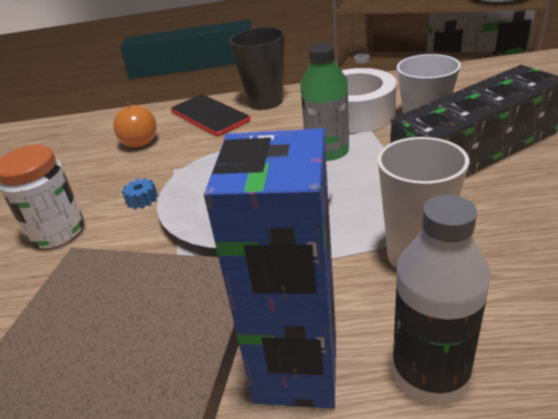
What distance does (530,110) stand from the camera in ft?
1.982

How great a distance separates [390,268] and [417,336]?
0.515ft

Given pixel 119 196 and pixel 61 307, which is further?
pixel 119 196

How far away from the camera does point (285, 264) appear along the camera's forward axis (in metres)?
0.300

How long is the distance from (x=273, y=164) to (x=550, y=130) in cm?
49.8

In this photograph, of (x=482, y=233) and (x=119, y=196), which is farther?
(x=119, y=196)

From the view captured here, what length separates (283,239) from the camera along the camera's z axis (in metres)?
0.288

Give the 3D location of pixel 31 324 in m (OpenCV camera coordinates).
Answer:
(-0.226, 0.105, 0.449)

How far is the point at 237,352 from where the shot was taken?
43.7cm

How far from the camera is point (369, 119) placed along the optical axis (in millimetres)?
704

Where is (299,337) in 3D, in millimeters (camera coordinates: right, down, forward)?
(14, 85, 340)

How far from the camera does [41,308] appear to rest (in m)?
0.464

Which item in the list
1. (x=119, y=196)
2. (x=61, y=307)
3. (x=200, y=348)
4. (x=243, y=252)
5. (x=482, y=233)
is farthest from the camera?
(x=119, y=196)

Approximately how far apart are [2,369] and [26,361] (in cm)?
1.9

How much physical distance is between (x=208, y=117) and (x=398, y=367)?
0.524 metres

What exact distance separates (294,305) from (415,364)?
108 mm

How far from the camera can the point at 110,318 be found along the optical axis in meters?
0.445

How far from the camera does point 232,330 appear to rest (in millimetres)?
424

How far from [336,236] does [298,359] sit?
0.209m

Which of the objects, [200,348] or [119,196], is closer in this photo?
[200,348]

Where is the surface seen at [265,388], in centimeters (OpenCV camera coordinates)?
(-1.0, 13.5, 38.1)

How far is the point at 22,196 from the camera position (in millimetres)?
529

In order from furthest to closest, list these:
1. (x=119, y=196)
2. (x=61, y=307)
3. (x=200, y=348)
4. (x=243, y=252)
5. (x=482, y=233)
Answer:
1. (x=119, y=196)
2. (x=482, y=233)
3. (x=61, y=307)
4. (x=200, y=348)
5. (x=243, y=252)
